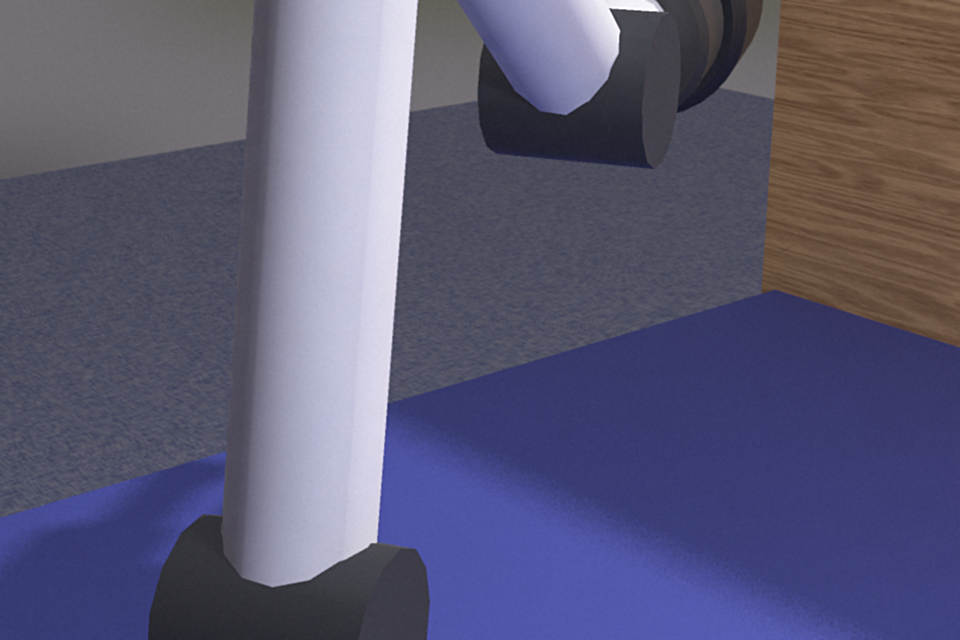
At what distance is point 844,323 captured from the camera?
3.634 ft

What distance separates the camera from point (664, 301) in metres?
4.073

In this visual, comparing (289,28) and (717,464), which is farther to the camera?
(717,464)

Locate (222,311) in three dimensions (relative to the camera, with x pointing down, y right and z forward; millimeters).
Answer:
(-19, -587, 3968)

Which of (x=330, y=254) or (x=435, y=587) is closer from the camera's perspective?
(x=330, y=254)

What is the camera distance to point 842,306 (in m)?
1.131

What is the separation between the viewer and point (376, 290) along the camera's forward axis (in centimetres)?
44.8

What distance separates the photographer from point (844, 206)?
1.113 m

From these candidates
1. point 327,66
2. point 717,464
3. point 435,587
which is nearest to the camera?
point 327,66

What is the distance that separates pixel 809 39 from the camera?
110.7cm

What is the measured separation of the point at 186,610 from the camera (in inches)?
17.87

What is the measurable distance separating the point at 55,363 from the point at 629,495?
2941mm

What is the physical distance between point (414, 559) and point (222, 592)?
0.174 feet

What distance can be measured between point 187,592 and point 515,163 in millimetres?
4902

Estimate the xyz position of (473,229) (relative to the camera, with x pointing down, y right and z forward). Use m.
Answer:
(-0.241, -0.017, 4.629)

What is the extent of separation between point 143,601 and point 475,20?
12.85 inches

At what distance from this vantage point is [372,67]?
436 mm

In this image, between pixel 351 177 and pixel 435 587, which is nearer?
pixel 351 177

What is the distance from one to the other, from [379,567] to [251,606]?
0.113 feet

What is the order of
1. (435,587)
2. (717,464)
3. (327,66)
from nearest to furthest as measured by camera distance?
(327,66), (435,587), (717,464)

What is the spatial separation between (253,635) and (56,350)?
3373 millimetres

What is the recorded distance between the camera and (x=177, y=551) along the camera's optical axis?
46.3cm

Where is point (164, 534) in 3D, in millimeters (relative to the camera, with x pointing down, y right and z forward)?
(100, -147, 811)
